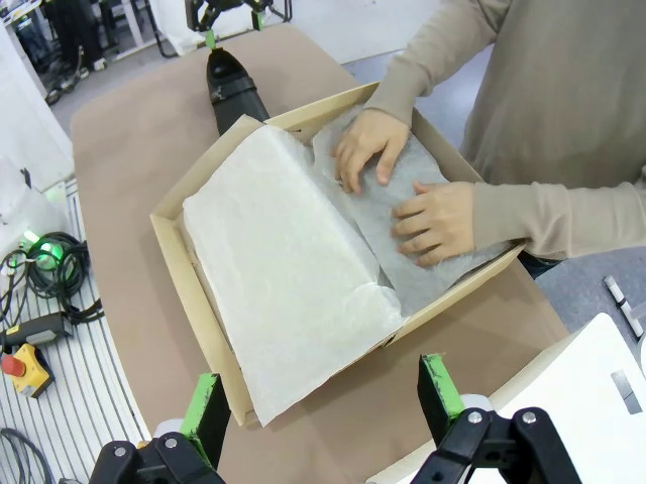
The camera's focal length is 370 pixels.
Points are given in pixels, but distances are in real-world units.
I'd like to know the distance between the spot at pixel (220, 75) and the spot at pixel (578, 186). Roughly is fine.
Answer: roughly 634 mm
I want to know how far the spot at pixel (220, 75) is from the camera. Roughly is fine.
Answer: The spot at pixel (220, 75) sits about 602 mm away.
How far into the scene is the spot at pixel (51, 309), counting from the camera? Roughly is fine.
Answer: It's about 603 mm away.
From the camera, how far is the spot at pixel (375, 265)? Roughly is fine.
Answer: It's about 398 mm away.
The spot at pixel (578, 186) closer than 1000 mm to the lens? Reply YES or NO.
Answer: YES
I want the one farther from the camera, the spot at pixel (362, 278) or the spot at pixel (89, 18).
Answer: The spot at pixel (89, 18) is the more distant one.
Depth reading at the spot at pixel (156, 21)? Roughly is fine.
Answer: I'd say 1958 mm.
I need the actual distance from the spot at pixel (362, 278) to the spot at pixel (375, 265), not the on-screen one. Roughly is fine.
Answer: It comes to 27 mm.
